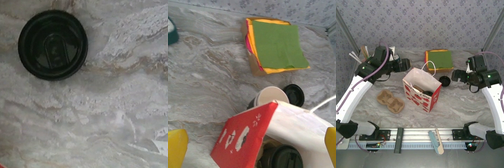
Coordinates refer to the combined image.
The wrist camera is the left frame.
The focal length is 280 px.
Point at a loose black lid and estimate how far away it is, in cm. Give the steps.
Position in the image: (51, 44)
Endpoints: (52, 10), (52, 80)
Apparent size = 80 - 10 = 70 px
Physical size ~ 8.9 cm
Depth = focal length * physical size / apparent size = 280 * 8.9 / 70 = 35.6 cm
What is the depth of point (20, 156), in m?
0.380
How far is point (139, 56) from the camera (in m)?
0.358
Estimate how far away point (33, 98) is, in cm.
38.4
